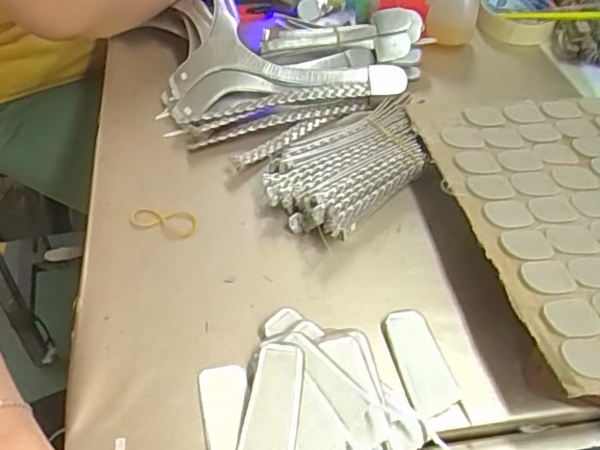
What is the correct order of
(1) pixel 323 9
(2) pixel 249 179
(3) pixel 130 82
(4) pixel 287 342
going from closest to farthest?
(4) pixel 287 342, (2) pixel 249 179, (3) pixel 130 82, (1) pixel 323 9

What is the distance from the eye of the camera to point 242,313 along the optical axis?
0.37 meters

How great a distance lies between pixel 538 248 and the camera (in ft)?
1.22

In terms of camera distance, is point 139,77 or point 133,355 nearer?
point 133,355

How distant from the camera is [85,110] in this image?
0.68 m

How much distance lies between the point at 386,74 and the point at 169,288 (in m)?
0.27

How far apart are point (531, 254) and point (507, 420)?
0.11m

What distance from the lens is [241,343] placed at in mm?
356

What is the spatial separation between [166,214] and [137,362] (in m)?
0.12

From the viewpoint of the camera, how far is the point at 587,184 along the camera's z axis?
42.8 centimetres

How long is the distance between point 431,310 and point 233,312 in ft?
0.44

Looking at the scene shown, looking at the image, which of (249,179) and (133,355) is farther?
(249,179)

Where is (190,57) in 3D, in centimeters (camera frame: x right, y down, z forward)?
(-9.8, -15.1, 50.4)

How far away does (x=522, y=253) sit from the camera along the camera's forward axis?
366mm

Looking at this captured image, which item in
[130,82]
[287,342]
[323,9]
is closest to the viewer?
[287,342]

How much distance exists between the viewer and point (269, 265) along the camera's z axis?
40.2 cm

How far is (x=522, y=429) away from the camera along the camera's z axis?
0.34 m

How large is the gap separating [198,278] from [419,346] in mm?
155

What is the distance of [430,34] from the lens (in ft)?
1.93

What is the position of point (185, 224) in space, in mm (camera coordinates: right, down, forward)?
(-86, 0, 420)

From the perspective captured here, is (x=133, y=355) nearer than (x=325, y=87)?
Yes

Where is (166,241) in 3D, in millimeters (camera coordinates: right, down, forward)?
(-97, 12, 409)

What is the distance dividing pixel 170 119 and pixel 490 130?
0.27 meters
